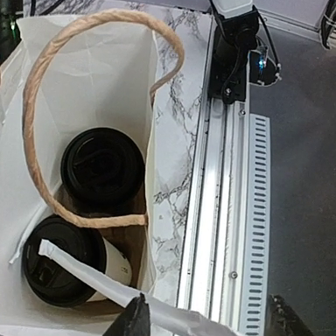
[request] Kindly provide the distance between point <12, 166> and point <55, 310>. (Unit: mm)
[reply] Somewhere around 138 mm.
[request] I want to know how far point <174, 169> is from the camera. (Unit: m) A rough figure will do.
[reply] The depth is 0.45 m.
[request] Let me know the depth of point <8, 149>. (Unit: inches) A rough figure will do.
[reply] 8 in or so.
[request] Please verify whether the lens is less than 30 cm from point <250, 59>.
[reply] No
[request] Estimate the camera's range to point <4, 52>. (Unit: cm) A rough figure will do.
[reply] The camera is 32 cm from point <4, 52>.
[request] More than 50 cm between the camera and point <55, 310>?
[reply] No
